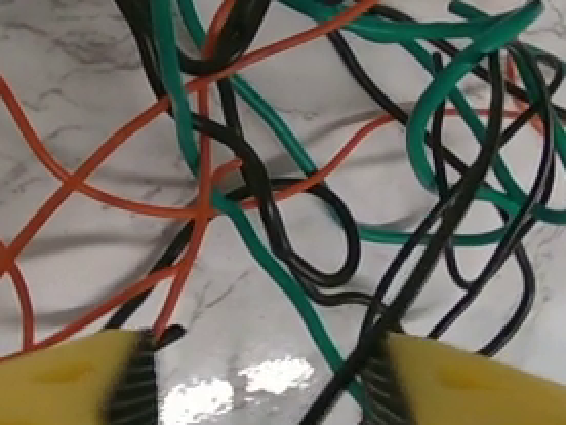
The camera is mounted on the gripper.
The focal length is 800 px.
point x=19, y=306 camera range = 14.8 centimeters
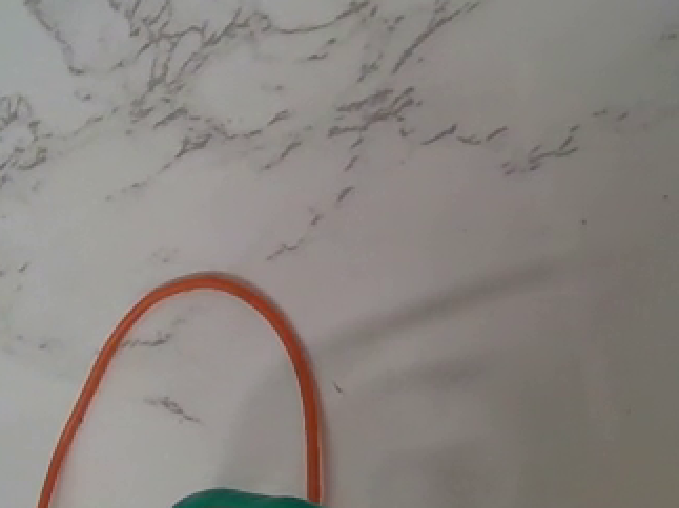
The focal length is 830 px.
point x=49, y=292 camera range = 15.5 centimeters
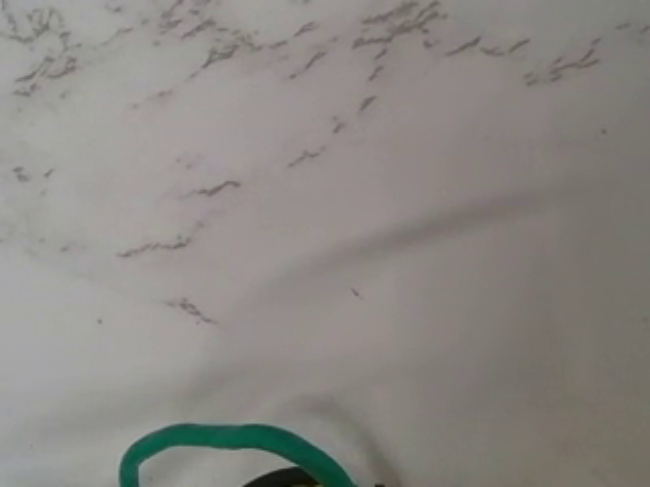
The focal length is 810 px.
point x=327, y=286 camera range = 12.6 centimeters
